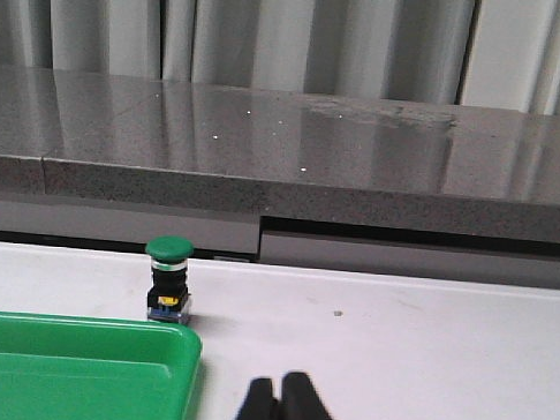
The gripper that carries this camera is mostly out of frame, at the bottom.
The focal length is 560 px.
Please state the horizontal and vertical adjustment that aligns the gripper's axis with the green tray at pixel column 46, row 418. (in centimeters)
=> Move the gripper 15.8 cm left and 16.3 cm down.
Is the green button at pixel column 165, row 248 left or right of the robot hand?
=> Left!
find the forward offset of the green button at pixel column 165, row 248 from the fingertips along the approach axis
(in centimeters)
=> About 34.3 cm.
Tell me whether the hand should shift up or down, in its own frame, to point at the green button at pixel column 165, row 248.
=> It's down in the gripper's frame.
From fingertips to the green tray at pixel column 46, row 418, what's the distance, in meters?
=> 0.322 m from the fingertips.
